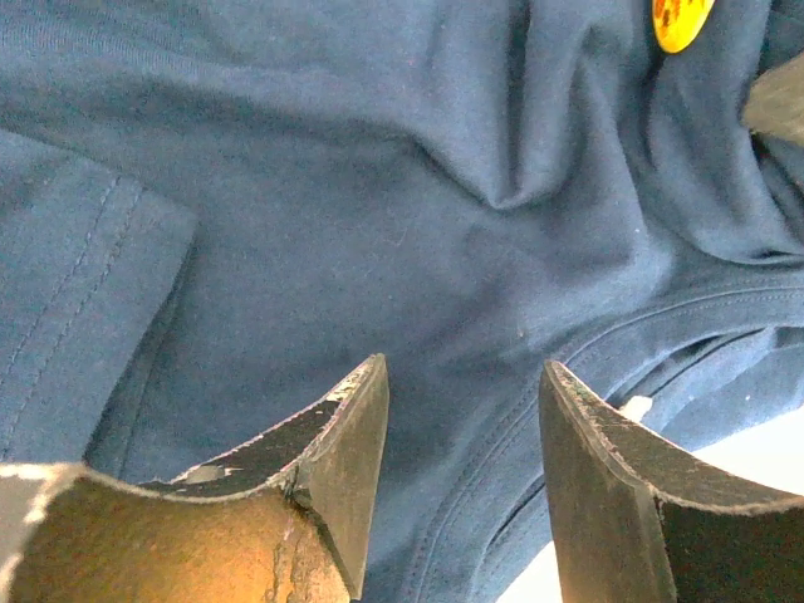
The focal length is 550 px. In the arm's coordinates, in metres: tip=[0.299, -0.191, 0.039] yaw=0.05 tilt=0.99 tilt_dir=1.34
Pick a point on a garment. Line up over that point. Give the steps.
Garment: pixel (264, 189)
Where the gripper would land: (445, 366)
Error right in the image ≈ -0.052 m
Error up in the image ≈ 0.049 m
Image right, in the arm's axes = (cos(yaw), sin(yaw)) = (cos(0.05), sin(0.05)) = (0.999, 0.050)
Image up, in the arm's axes = (-sin(yaw), cos(yaw)) = (-0.050, 0.999)
Move = error right × image right + error up × image up = -0.052 × (0.999, 0.050) + 0.049 × (-0.050, 0.999) = (-0.054, 0.046) m
New position = tip + move = (0.299, -0.191) + (-0.054, 0.046) = (0.245, -0.145) m
Distance to move = √((-0.054)² + 0.046²) = 0.071 m
Lined up before moving (within 0.02 m)? 0.071 ≥ 0.02, so no
